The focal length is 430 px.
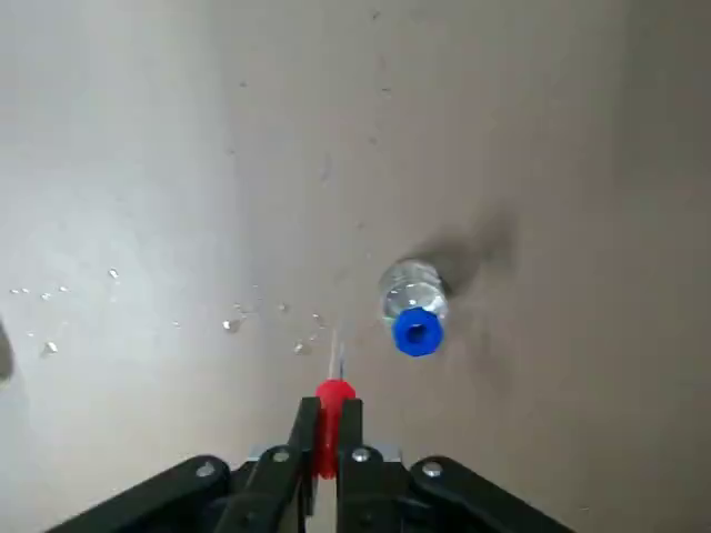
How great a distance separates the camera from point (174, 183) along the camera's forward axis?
0.386 metres

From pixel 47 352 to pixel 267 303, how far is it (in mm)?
242

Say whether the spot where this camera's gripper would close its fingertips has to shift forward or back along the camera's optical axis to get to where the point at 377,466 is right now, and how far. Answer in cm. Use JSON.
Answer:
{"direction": "back", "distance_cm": 5.2}

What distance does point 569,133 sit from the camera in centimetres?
36.2

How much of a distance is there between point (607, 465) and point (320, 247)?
39.2cm

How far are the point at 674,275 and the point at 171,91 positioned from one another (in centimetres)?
48.1

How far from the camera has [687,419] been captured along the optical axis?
444mm

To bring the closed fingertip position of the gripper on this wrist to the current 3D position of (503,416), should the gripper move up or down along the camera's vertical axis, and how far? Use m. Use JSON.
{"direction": "down", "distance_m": 0.102}

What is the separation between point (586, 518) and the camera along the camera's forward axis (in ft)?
1.604

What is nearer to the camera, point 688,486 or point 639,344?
point 639,344

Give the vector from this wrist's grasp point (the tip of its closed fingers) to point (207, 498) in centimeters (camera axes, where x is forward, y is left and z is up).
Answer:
(-5.7, 2.6, 0.2)

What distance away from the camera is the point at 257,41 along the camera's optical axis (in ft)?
1.141

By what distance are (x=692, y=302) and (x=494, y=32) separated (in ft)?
1.017

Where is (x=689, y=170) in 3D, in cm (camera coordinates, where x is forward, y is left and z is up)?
(36.8, -28.6, 8.4)

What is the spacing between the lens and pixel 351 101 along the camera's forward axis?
1.181 ft

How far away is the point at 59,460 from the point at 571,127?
0.632 m

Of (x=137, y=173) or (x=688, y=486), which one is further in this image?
(x=688, y=486)

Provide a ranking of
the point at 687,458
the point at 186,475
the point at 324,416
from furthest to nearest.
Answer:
the point at 687,458
the point at 324,416
the point at 186,475

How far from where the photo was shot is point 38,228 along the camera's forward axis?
40.3cm

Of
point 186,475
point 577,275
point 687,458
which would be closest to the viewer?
point 186,475

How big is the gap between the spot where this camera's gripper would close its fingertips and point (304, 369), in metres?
0.291

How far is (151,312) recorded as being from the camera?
0.425 metres

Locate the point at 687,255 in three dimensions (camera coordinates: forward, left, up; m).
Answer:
(0.391, -0.303, 0.011)

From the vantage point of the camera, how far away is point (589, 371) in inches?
16.93

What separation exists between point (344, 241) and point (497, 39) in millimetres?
208

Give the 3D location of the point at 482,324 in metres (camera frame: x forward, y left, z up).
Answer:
(0.418, -0.122, -0.055)

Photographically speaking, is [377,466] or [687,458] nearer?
[377,466]
